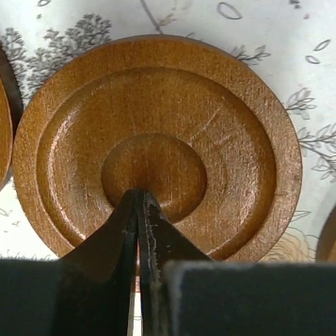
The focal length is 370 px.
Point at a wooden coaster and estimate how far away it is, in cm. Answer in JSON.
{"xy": [156, 157], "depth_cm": 14.3}
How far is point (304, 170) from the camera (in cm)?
14.4
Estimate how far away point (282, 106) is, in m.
0.127
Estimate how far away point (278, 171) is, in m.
0.135
